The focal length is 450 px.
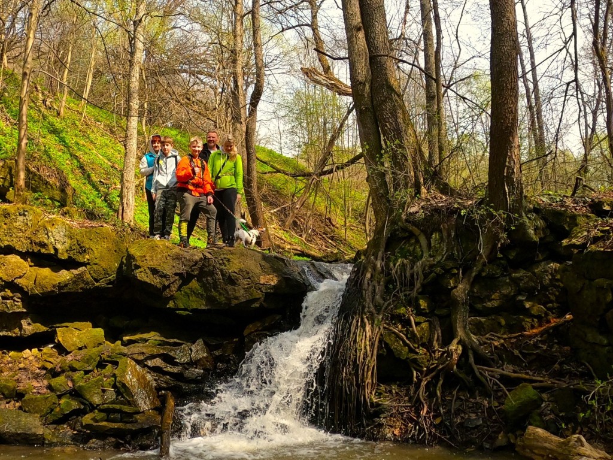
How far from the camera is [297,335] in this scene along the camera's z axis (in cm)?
795

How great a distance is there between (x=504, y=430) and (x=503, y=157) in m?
3.44

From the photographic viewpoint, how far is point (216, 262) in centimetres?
789

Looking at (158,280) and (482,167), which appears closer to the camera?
(158,280)

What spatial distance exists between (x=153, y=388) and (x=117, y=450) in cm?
123

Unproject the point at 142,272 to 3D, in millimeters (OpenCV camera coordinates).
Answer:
(-2672, 686, 7371)

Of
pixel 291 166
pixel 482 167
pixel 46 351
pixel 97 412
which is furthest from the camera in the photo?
pixel 291 166

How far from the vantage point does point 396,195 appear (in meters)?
7.22

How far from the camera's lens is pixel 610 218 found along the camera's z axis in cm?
582

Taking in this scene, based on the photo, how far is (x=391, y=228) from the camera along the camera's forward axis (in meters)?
7.42

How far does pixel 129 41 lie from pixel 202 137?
25.8ft

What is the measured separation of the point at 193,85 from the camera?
42.4 ft

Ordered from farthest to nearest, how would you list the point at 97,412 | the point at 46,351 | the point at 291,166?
the point at 291,166, the point at 46,351, the point at 97,412

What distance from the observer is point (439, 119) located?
8195 millimetres

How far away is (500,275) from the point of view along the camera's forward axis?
644 centimetres

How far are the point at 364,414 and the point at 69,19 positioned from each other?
1787 centimetres

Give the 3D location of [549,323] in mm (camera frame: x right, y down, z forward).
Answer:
(3236, 1238, 6027)

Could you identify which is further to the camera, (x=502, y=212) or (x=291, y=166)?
(x=291, y=166)

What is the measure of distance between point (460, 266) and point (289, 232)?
10033mm

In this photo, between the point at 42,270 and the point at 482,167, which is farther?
the point at 482,167

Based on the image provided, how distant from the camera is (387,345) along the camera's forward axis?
6320mm

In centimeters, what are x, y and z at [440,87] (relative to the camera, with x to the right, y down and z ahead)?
(286, -304, 964)

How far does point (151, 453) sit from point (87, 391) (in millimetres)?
1454
